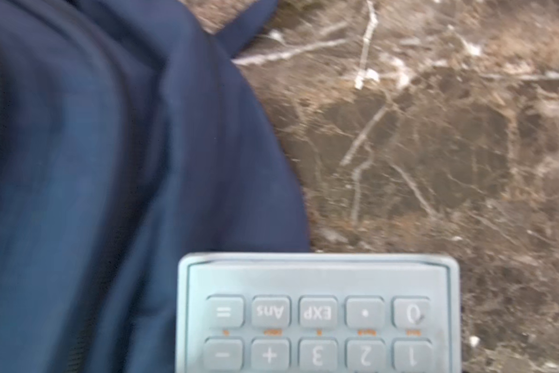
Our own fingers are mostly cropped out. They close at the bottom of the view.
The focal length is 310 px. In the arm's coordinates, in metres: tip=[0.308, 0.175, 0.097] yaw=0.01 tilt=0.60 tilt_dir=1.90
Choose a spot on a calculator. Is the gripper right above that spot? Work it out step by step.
Calculator: at (317, 349)
Spot straight below the gripper: (307, 371)
Offset right in the image: about 0.005 m
Offset up in the image: about 0.012 m
Image right, in the arm's axes = (cos(yaw), sin(yaw)) = (cos(0.01), sin(0.01)) = (1.000, 0.010)
Image up, in the arm's axes = (-sin(yaw), cos(yaw)) = (-0.010, 1.000)
Move = offset right * image right + offset up * image up = 0.005 * (1.000, 0.010) + 0.012 * (-0.010, 1.000) = (0.005, 0.012) m
New position = tip + move = (0.308, 0.175) + (0.005, 0.012) = (0.313, 0.187) m
Distance to move = sqrt(0.005^2 + 0.012^2) = 0.013 m
Lined up (within 0.02 m)? 0.013 < 0.02, so yes
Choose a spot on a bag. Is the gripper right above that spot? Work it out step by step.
Bag: at (38, 184)
Spot straight below the gripper: (307, 371)
Offset right in the image: about -0.100 m
Offset up in the image: about 0.057 m
Image right, in the arm's axes = (cos(yaw), sin(yaw)) = (cos(0.01), sin(0.01)) = (1.000, 0.010)
Image up, in the arm's axes = (-sin(yaw), cos(yaw)) = (-0.010, 1.000)
Move = offset right * image right + offset up * image up = -0.100 * (1.000, 0.010) + 0.057 * (-0.010, 1.000) = (-0.101, 0.056) m
New position = tip + move = (0.308, 0.175) + (-0.101, 0.056) = (0.207, 0.231) m
Distance to move = sqrt((-0.101)^2 + 0.056^2) = 0.115 m
Lined up (within 0.02 m)? 0.115 >= 0.02, so no
